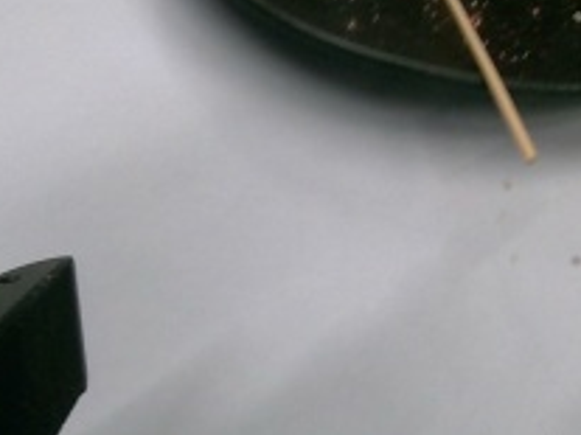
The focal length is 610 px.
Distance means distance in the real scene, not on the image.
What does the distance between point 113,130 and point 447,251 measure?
0.307 feet

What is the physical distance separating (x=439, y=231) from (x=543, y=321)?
0.032 meters

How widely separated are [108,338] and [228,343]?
0.086 feet

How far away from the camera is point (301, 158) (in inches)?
6.49

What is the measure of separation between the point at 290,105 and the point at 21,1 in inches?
3.72

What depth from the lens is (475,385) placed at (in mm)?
132

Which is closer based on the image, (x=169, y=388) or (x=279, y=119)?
(x=169, y=388)

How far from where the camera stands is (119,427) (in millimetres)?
120

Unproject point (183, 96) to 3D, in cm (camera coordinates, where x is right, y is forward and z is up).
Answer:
(-3.0, 17.5, 3.4)

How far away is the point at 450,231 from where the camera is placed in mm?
155

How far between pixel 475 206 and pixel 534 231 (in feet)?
0.053

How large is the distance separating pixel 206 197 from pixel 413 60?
0.206 ft

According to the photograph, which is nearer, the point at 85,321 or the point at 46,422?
the point at 46,422

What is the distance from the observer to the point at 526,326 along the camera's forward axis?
14.1cm

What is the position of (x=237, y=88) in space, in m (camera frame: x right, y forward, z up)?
(-0.016, 0.179, 0.037)

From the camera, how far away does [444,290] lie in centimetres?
14.5

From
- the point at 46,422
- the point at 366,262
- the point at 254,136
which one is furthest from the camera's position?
the point at 254,136

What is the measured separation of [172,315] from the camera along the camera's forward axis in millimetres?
135

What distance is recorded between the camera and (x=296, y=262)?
146 millimetres

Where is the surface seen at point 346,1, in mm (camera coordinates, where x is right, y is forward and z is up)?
(17, 184, 64)

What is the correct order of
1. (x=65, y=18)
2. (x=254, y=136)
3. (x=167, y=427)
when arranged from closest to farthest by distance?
(x=167, y=427) → (x=254, y=136) → (x=65, y=18)

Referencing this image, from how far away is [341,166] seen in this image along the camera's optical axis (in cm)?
16.4

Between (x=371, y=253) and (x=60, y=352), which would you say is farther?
(x=371, y=253)
